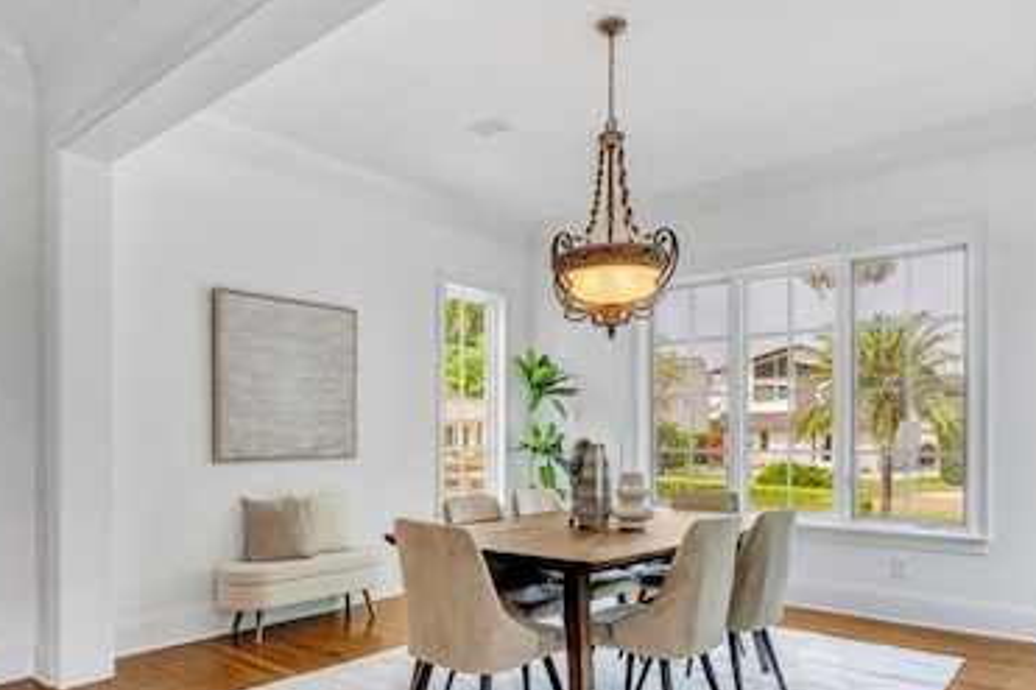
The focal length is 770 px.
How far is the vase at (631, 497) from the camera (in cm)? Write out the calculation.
Endpoints: (634, 470), (633, 530)
Actual size ~ 25.1 cm
Size in pixels = sqrt((634 - 633)**2 + (530 - 470)**2) = 60 px
Depth = focal length * actual size / size in pixels = 770 * 25.1 / 60 = 322.1 cm
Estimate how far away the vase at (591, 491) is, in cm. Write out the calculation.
Endpoints: (589, 439), (591, 531)
Actual size ~ 38.8 cm
Size in pixels = sqrt((591 - 589)**2 + (531 - 439)**2) = 92 px
Depth = focal length * actual size / size in pixels = 770 * 38.8 / 92 = 324.7 cm
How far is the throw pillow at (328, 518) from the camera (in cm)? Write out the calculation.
Endpoints: (327, 490), (327, 553)
Actual size ~ 38.2 cm
Size in pixels = 553 - 490 = 63 px
Depth = focal length * actual size / size in pixels = 770 * 38.2 / 63 = 466.9 cm
